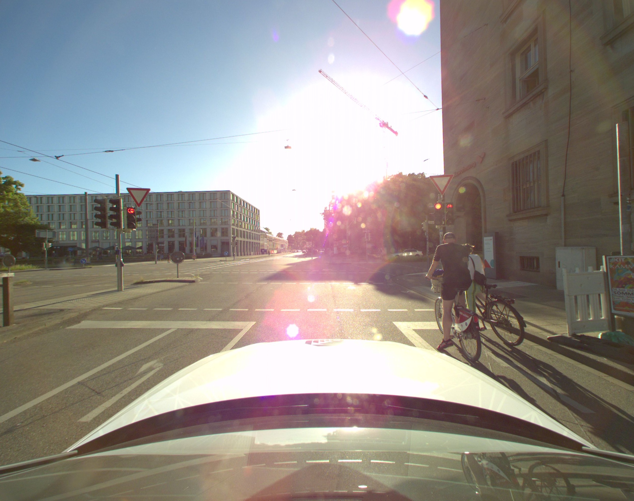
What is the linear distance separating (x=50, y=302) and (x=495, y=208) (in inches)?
647

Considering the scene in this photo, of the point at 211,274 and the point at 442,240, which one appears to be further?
the point at 211,274

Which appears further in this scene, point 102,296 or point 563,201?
point 102,296

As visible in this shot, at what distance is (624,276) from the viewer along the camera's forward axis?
349 centimetres

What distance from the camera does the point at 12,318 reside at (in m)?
5.52

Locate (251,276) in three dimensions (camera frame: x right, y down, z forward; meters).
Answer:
(-4.21, 1.63, 14.29)

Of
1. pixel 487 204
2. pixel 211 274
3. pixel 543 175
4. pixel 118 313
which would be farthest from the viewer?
pixel 211 274

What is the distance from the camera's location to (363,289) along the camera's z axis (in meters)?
9.50

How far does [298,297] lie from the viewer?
7897mm

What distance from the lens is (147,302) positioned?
7268 mm

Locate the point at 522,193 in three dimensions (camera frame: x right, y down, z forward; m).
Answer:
(7.44, -2.03, 8.79)

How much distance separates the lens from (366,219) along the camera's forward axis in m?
43.3

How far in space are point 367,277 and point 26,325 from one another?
12.2m

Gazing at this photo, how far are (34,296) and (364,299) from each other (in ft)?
39.7

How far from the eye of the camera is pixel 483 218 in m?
11.0

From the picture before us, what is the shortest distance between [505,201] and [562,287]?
24.6 feet

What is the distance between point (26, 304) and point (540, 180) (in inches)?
666

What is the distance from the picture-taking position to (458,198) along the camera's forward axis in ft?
43.8

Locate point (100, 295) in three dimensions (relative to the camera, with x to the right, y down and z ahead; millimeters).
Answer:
(-7599, 1578, 8156)

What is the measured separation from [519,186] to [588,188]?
247cm

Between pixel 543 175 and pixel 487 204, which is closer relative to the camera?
pixel 543 175

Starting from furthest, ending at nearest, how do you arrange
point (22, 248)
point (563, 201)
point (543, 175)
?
point (22, 248) > point (543, 175) > point (563, 201)

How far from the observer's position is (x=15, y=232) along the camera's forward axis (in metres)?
36.4
